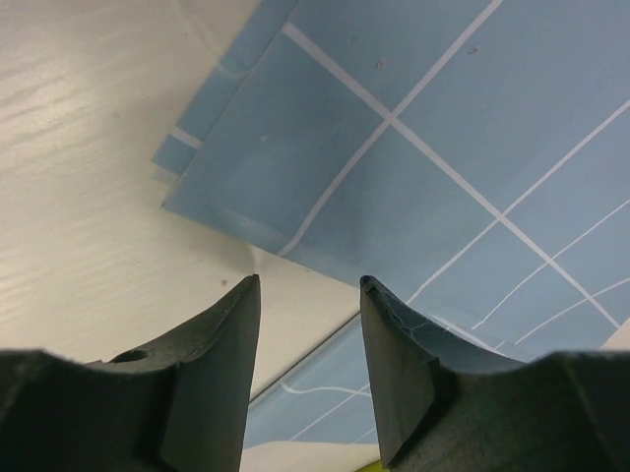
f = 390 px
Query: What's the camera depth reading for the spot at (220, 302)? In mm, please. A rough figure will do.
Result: 112
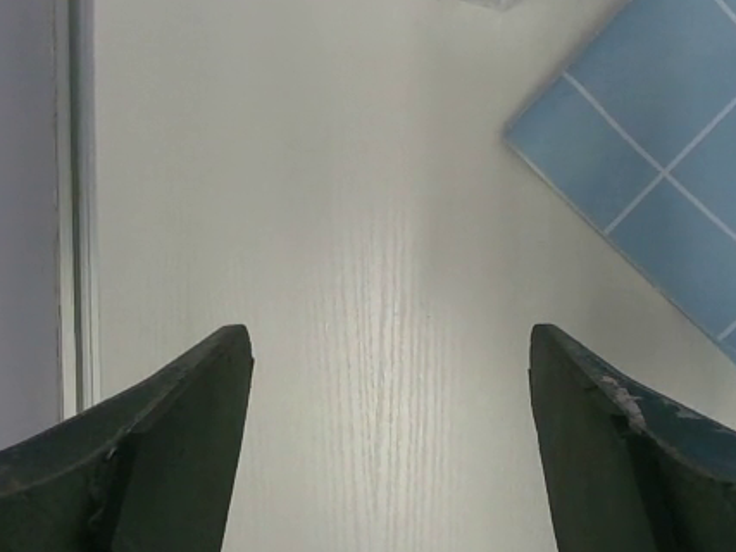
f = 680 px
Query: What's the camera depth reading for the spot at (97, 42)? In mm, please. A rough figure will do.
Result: 397
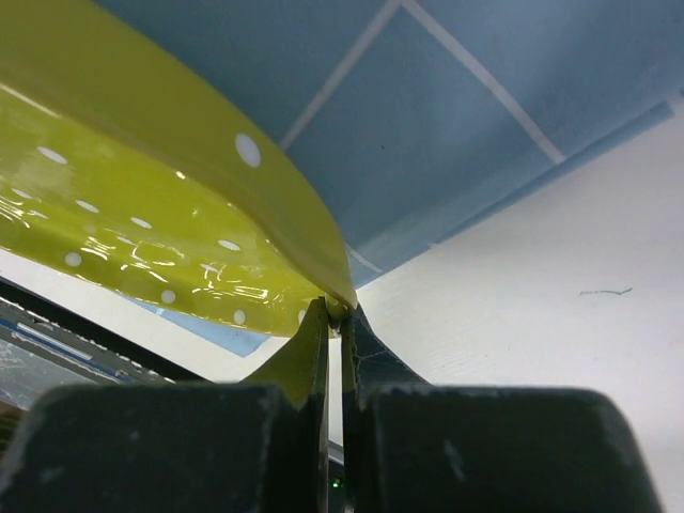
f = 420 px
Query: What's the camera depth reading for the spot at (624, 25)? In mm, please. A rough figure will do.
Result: 93
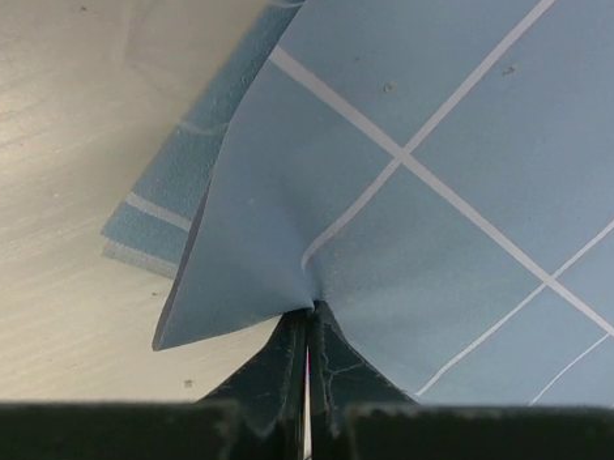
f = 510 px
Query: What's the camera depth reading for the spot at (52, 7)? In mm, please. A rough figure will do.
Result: 83
